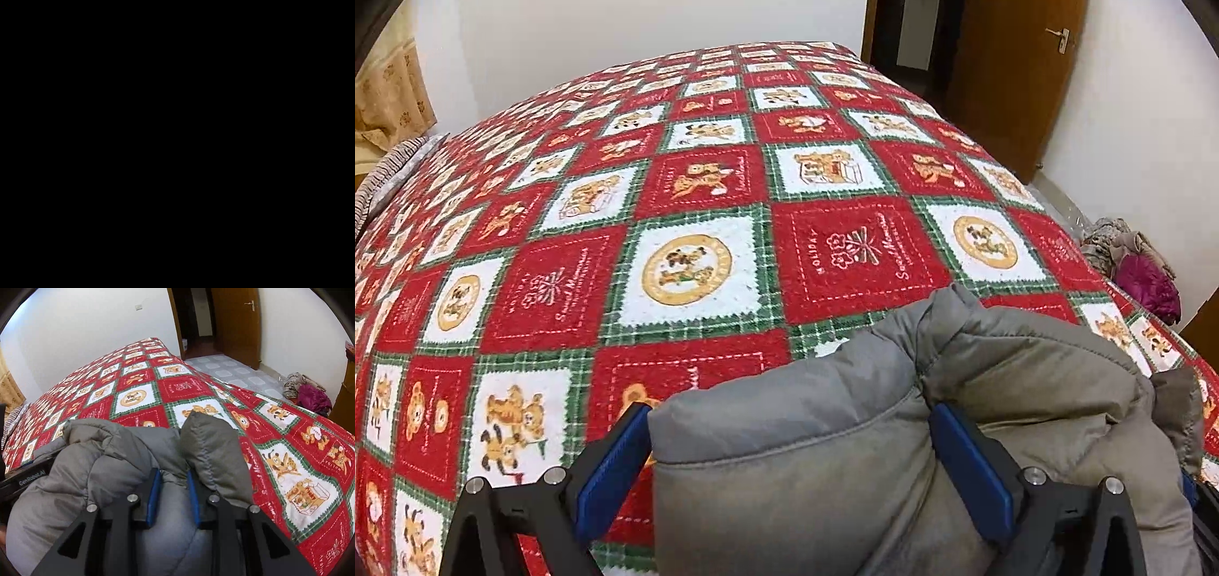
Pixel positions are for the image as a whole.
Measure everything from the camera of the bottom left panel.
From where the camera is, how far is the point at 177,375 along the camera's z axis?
10.65 inches

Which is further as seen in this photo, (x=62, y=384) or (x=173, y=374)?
(x=62, y=384)

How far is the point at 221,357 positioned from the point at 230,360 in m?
0.171

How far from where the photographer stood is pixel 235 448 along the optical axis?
0.098 meters

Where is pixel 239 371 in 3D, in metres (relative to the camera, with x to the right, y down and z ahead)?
(0.838, -0.861, 1.422)

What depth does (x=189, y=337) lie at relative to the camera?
8.771 feet

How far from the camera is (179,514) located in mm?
80

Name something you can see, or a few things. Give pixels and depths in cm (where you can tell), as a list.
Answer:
- brown wooden door (235, 326)
- tiled floor (233, 372): 142.0 cm

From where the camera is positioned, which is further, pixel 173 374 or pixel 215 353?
pixel 215 353

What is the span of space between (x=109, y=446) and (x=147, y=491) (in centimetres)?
5.2

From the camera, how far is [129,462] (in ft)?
0.340

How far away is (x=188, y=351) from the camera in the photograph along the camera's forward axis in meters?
2.210

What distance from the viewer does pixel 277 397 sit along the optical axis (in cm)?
99.8

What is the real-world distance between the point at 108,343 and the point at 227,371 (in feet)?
5.313

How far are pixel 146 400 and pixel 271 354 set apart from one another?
5.816 ft

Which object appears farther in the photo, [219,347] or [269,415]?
[219,347]

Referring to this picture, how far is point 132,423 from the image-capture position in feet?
0.627

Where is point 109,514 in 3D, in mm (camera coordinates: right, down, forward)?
(-36, 42, 62)
